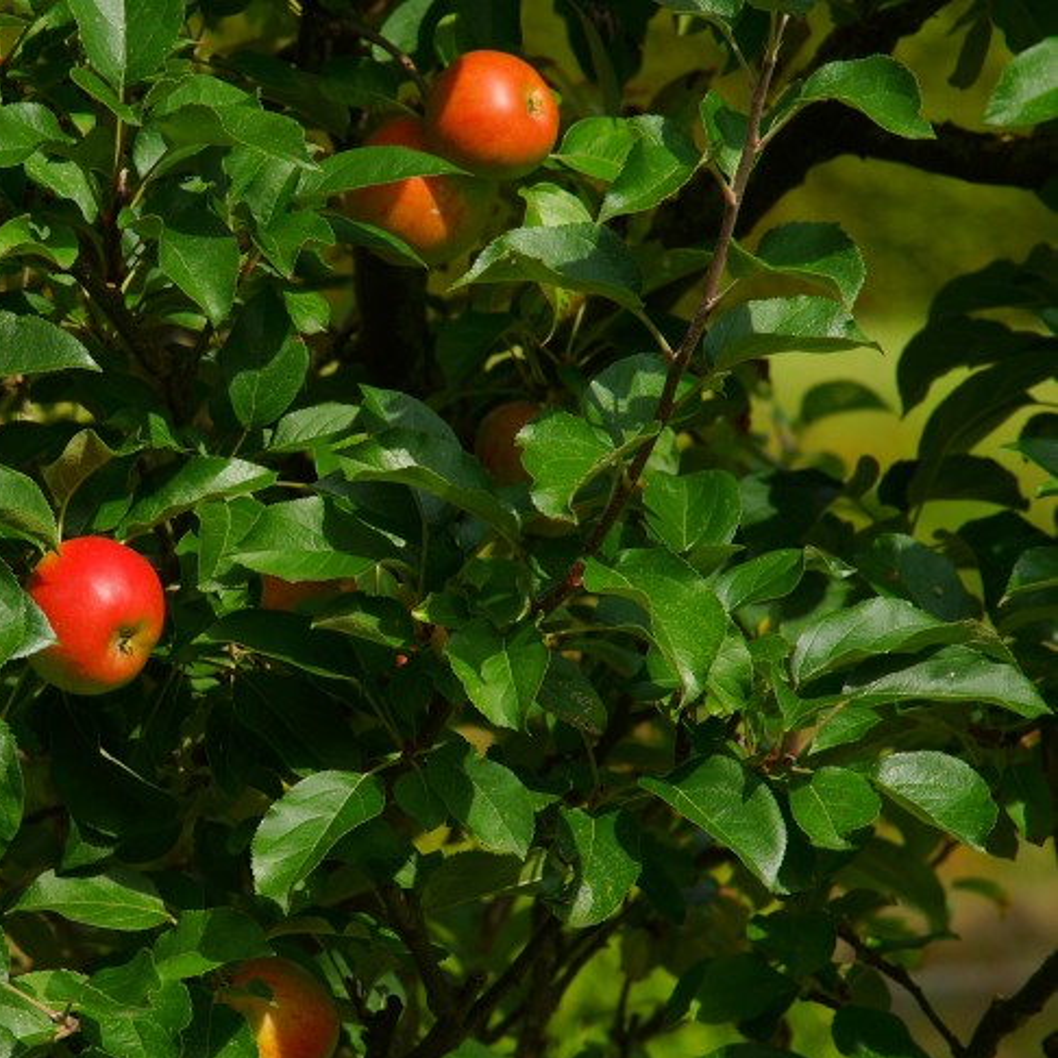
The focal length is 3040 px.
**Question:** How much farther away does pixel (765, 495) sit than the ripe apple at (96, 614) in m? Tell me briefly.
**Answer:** 0.4 meters.

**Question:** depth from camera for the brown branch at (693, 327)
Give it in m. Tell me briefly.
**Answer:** Looks like 1.2 meters.

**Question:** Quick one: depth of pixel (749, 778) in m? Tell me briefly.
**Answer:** Roughly 1.3 meters from the viewpoint.

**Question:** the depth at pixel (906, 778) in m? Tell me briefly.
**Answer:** Approximately 1.3 meters.

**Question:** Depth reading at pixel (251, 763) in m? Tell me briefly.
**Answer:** Around 1.4 meters.

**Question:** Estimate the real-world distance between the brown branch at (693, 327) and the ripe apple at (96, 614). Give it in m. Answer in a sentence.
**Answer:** I'd say 0.3 meters.

